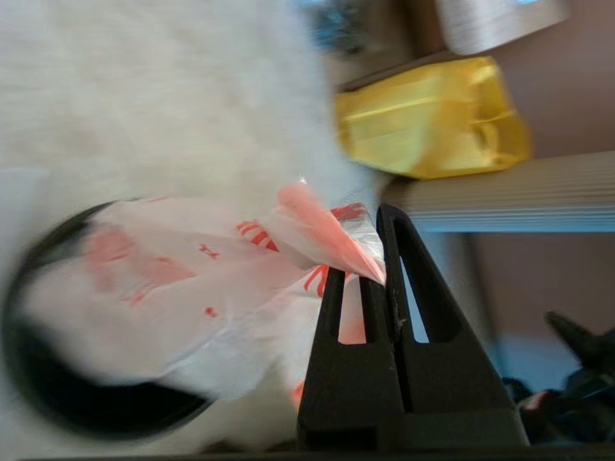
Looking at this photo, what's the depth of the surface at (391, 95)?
Around 0.851 m.
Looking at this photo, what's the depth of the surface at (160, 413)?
Around 0.479 m.
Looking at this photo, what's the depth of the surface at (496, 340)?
Around 1.405 m.
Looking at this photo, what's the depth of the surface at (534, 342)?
Around 1.271 m.
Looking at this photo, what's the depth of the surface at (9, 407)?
Around 0.583 m.
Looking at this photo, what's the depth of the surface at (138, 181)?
Around 0.701 m.
